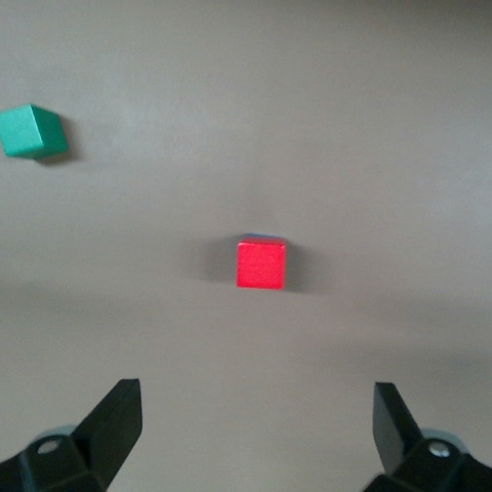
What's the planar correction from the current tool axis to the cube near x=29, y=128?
left by 0.282 metres, up by 0.162 metres
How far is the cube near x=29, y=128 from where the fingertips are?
0.449 metres
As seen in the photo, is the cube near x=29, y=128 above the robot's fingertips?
yes
